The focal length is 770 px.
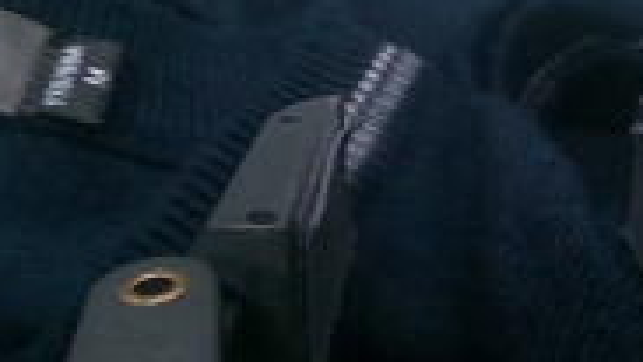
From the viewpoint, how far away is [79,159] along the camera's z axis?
0.597 ft

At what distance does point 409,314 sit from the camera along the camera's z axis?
13.2 centimetres

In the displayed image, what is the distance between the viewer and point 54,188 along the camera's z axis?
0.178m

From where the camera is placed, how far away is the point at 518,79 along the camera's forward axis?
6.80 inches

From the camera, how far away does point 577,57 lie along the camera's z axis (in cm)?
16.8

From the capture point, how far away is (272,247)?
0.259 feet

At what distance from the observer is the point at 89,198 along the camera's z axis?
6.90 inches
